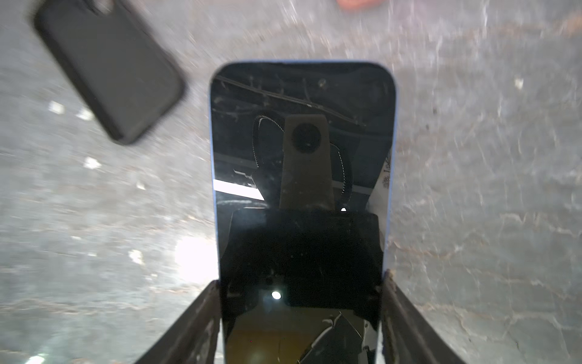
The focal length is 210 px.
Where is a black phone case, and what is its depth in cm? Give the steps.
Position in the image: (124, 75)
Edge pixels: (72, 83), (147, 30)
Size in pixels = √((147 - 72)² + (83 - 30)²) = 92 px
Physical size ≈ 8.0 cm
Distance from the camera = focal length × physical size / size in pixels = 210 × 8.0 / 92 = 18.3 cm
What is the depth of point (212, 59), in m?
0.173
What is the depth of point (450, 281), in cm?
14.5
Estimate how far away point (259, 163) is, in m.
0.082
